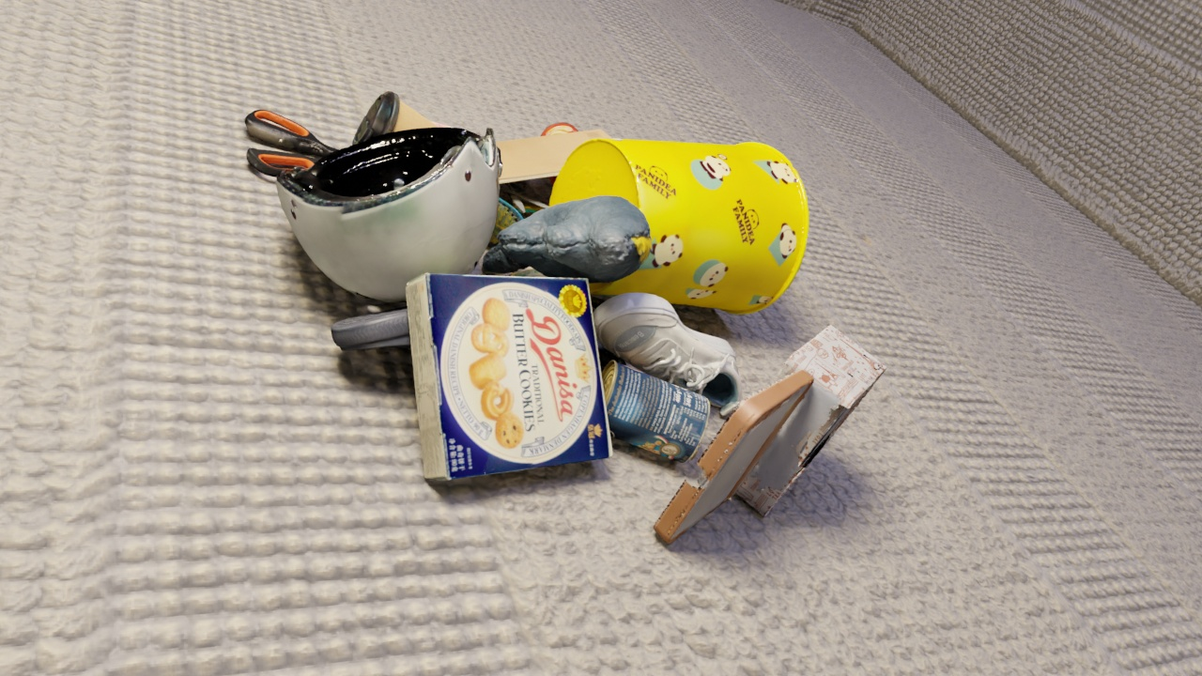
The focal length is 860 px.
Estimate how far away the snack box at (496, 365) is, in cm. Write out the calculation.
Opposite edges: (413, 376), (601, 376)
Actual size across the view ≈ 17.4 cm
Size in pixels = 601 − 413 = 188 px
Distance = focal length × actual size / size in pixels = 860 × 17.4 / 188 = 79.6 cm
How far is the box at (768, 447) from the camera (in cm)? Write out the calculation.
Opposite edges: (844, 336), (667, 544)
Actual size across the view ≈ 27.2 cm
Size in pixels = √((844 − 667)² + (544 − 336)²) = 273 px
Distance = focal length × actual size / size in pixels = 860 × 27.2 / 273 = 85.7 cm
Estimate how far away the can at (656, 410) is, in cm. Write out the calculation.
Opposite edges: (602, 377), (707, 420)
Actual size across the view ≈ 11.8 cm
Size in pixels = √((707 − 602)² + (420 − 377)²) = 113 px
Distance = focal length × actual size / size in pixels = 860 × 11.8 / 113 = 89.8 cm
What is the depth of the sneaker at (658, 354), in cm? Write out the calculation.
Opposite edges: (595, 309), (740, 392)
Actual size across the view ≈ 18.4 cm
Size in pixels = √((740 − 595)² + (392 − 309)²) = 167 px
Distance = focal length × actual size / size in pixels = 860 × 18.4 / 167 = 94.8 cm
